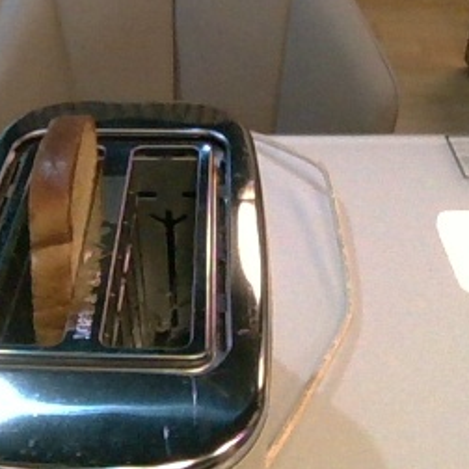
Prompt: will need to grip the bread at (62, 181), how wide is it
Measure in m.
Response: About 0.025m, judging by the image.

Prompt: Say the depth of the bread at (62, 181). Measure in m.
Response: I'd say 0.335m.

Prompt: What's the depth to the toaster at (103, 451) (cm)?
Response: The camera is 26.5cm from the toaster at (103, 451).

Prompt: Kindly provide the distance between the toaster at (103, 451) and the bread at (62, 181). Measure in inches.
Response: approx 4.7in

